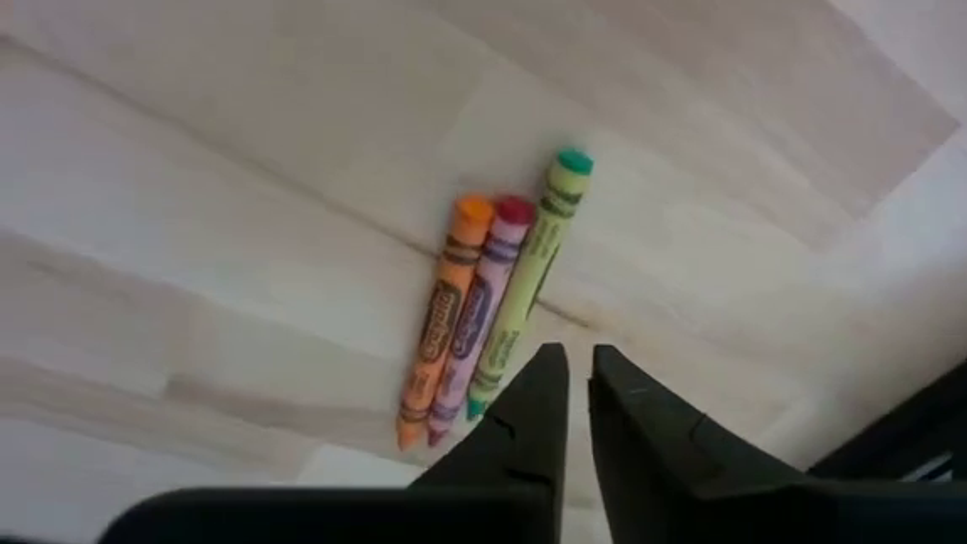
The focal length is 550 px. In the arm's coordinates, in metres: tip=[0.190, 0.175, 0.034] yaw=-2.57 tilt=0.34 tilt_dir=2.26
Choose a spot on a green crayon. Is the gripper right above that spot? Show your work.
Green crayon: at (570, 169)
Spot straight below the gripper: (571, 253)
Gap right in the image ≈ -0.001 m
Gap up in the image ≈ 0.026 m
Image right, in the arm's axes = (cos(yaw), sin(yaw)) = (cos(-2.57), sin(-2.57)) = (-0.841, -0.541)
Image up, in the arm's axes = (-sin(yaw), cos(yaw)) = (0.541, -0.841)
Move = gap right · image right + gap up · image up = -0.001 · (-0.841, -0.541) + 0.026 · (0.541, -0.841) = (0.015, -0.021) m
Goal = tip + move = (0.190, 0.175) + (0.015, -0.021) = (0.205, 0.154) m
Length of the move = √(0.015² + (-0.021)²) = 0.026 m
Lined up (within 0.02 m)? 0.026 ≥ 0.02, so no
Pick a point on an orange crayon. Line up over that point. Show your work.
Orange crayon: at (474, 209)
Spot straight below the gripper: (571, 253)
Gap right in the image ≈ -0.023 m
Gap up in the image ≈ 0.016 m
Image right, in the arm's axes = (cos(yaw), sin(yaw)) = (cos(-2.57), sin(-2.57)) = (-0.841, -0.541)
Image up, in the arm's axes = (-sin(yaw), cos(yaw)) = (0.541, -0.841)
Move = gap right · image right + gap up · image up = -0.023 · (-0.841, -0.541) + 0.016 · (0.541, -0.841) = (0.028, -0.001) m
Goal = tip + move = (0.190, 0.175) + (0.028, -0.001) = (0.218, 0.174) m
Length of the move = √(0.028² + (-0.001)²) = 0.028 m
Lined up before moving (within 0.02 m)? 0.028 ≥ 0.02, so no
